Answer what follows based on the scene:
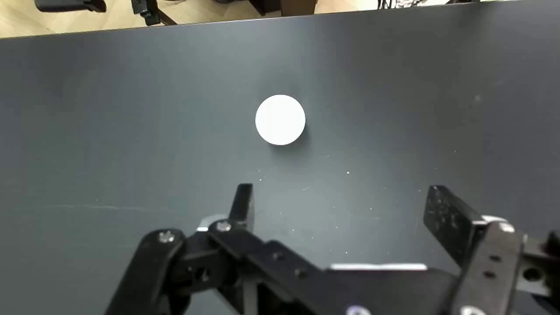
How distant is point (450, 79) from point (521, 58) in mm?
93

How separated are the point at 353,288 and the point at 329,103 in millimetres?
368

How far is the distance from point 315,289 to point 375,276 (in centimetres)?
2.4

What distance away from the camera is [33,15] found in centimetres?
119.3

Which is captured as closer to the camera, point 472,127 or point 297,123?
point 297,123

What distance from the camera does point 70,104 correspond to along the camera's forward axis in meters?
0.442

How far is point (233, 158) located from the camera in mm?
444

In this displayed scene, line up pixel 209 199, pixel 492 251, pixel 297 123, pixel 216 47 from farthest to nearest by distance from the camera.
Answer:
pixel 209 199 > pixel 216 47 > pixel 297 123 > pixel 492 251

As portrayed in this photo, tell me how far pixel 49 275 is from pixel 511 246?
58.1cm

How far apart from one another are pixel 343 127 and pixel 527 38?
0.845 ft

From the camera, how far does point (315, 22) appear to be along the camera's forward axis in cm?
41.7

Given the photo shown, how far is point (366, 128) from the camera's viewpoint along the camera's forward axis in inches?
17.03

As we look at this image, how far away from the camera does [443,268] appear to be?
455 millimetres

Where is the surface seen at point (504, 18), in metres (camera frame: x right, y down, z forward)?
(0.284, -0.180, 0.410)

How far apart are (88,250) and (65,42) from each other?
0.960 feet

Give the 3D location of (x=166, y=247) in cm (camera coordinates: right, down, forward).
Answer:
(-3.6, 2.8, 10.2)

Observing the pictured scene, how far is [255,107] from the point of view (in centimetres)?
43.3

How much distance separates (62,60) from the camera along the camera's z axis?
434 millimetres

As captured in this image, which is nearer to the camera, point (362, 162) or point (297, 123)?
point (297, 123)

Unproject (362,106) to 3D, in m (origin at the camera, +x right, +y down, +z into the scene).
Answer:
(0.108, -0.071, 0.429)

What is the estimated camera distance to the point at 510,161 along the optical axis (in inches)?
17.03

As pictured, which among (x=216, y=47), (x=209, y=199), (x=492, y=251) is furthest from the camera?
(x=209, y=199)
